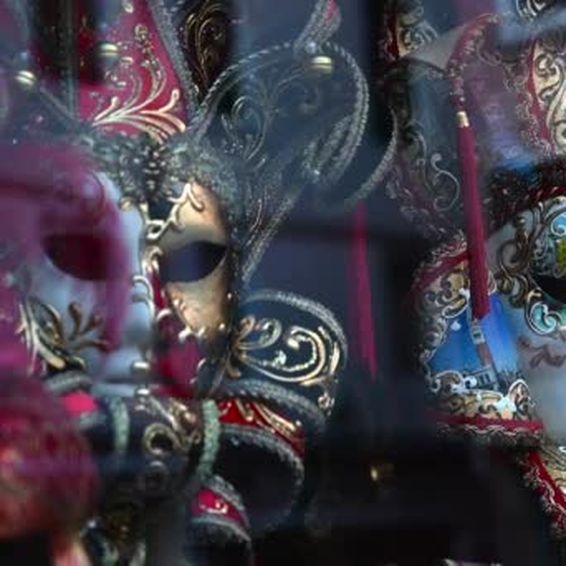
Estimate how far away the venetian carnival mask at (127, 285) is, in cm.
444.0
